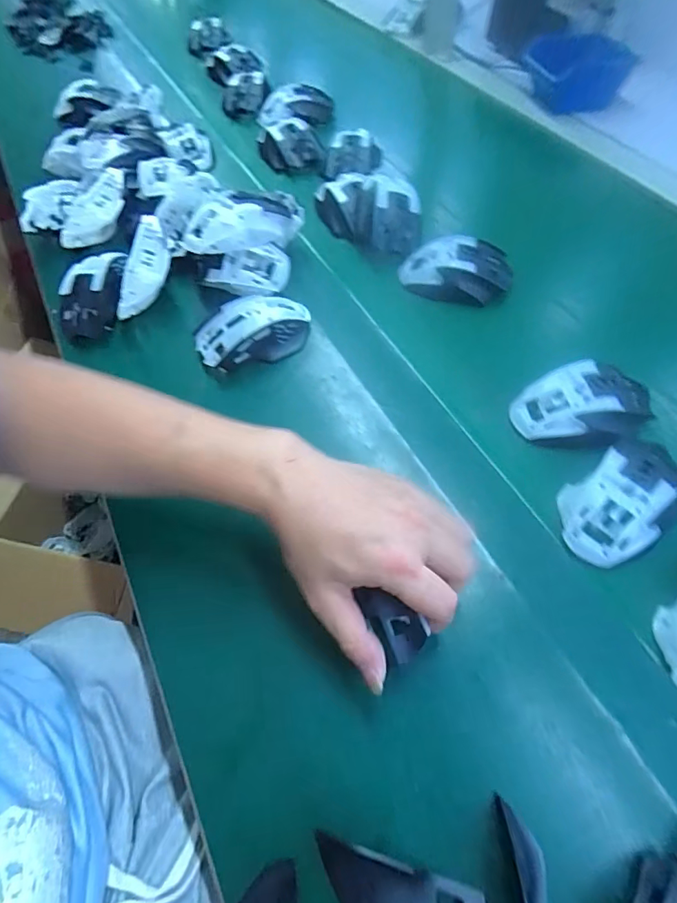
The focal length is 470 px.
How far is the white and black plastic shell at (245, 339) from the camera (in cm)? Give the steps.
Opposite edges: (195, 344), (311, 317)
Physical size ≈ 11.8 cm
Apparent size = √((311 - 195)² + (344 - 317)²) = 119 px
Depth = focal length · physical size / apparent size = 470 · 11.8 / 119 = 46.6 cm
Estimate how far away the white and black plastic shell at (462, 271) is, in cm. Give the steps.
Opposite edges: (400, 266), (511, 284)
Physical size ≈ 12.2 cm
Apparent size = √((511 - 400)² + (284 - 266)²) = 112 px
Depth = focal length · physical size / apparent size = 470 · 12.2 / 112 = 51.2 cm
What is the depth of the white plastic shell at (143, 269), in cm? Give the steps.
Opposite edges: (155, 216), (121, 321)
Physical size ≈ 11.5 cm
Apparent size = √((155 - 121)² + (321 - 216)²) = 110 px
Depth = focal length · physical size / apparent size = 470 · 11.5 / 110 = 49.1 cm
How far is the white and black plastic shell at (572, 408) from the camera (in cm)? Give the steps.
Opposite edges: (508, 418), (647, 389)
Physical size ≈ 12.1 cm
Apparent size = √((647 - 508)² + (418 - 389)²) = 142 px
Depth = focal length · physical size / apparent size = 470 · 12.1 / 142 = 40.0 cm
